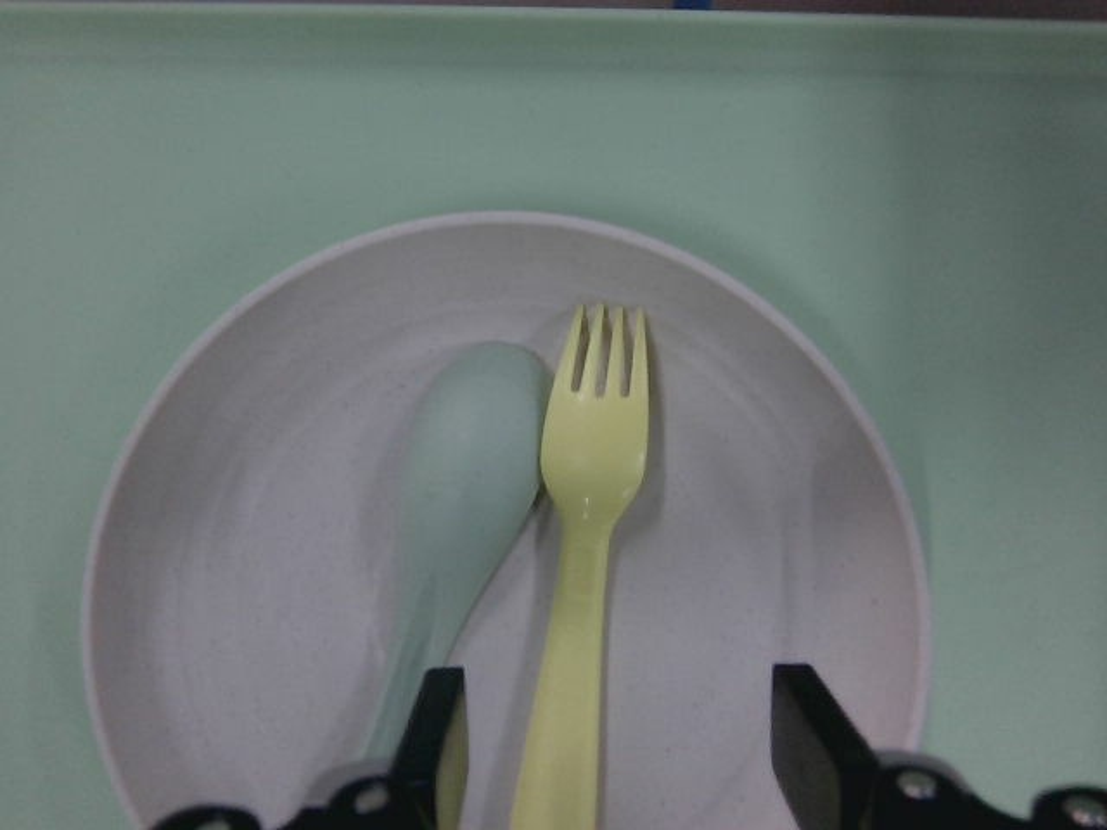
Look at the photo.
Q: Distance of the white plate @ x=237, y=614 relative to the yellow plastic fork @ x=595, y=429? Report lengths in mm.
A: ~106 millimetres
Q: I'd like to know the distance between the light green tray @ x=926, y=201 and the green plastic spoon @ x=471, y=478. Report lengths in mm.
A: ~139 millimetres
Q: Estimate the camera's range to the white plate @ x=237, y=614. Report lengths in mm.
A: ~211 millimetres
